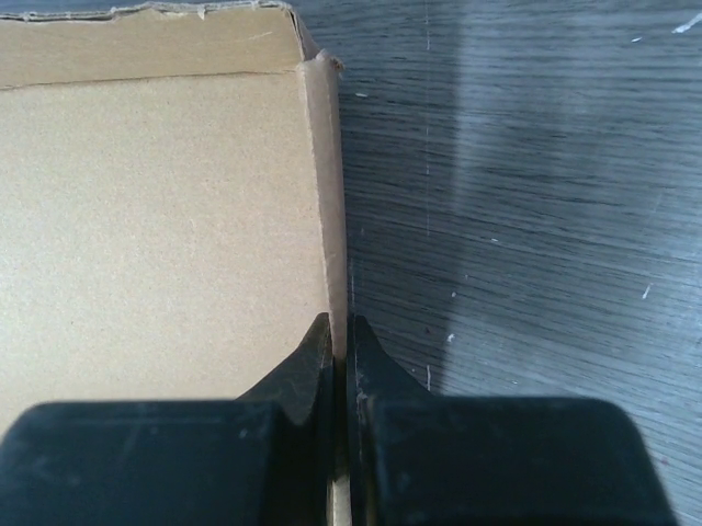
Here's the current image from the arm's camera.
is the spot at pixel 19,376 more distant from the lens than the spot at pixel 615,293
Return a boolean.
True
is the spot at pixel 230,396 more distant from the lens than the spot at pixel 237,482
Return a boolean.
True
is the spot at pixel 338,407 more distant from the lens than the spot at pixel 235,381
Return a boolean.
False
